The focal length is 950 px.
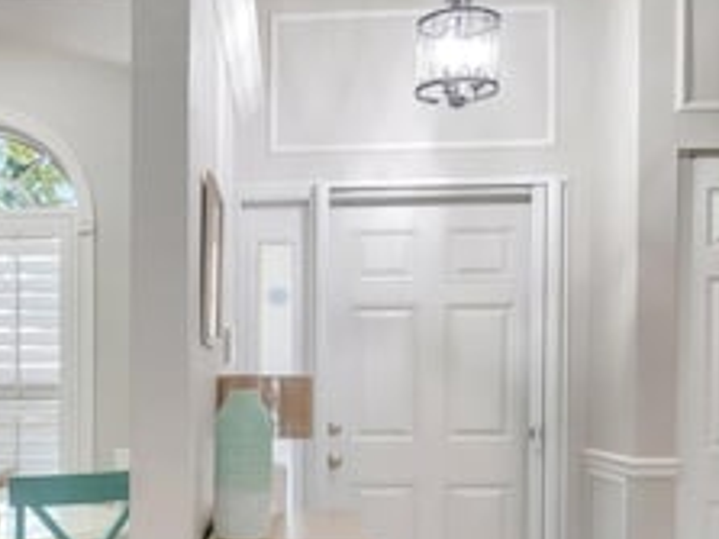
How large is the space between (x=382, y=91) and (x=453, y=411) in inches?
52.3

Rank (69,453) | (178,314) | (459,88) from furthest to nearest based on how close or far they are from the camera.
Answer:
(69,453) → (459,88) → (178,314)

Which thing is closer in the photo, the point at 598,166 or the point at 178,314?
the point at 178,314

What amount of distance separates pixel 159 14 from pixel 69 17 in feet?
6.49

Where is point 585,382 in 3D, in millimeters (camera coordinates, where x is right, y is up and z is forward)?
(869, -460, 3833)

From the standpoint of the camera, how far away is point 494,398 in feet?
12.7

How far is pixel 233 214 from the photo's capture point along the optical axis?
12.4 ft

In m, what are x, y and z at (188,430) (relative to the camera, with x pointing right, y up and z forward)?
(-0.40, -0.38, 2.14)

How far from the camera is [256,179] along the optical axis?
154 inches

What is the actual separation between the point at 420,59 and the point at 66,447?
2.14 m

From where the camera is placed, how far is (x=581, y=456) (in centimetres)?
379

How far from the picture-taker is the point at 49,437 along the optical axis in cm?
391

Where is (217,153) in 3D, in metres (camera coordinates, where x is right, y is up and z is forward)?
(-0.46, 0.36, 3.02)

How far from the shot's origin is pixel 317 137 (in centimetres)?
394

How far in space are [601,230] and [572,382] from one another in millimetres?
599

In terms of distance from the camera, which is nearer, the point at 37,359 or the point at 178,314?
the point at 178,314

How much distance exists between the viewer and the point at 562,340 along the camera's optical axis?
3.86 m

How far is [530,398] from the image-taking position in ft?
12.7

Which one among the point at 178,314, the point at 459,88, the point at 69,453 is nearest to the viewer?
the point at 178,314

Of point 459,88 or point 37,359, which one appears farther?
point 37,359

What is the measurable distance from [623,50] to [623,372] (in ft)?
3.85

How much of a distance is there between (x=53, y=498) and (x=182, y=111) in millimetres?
1086

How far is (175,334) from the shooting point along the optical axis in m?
2.14
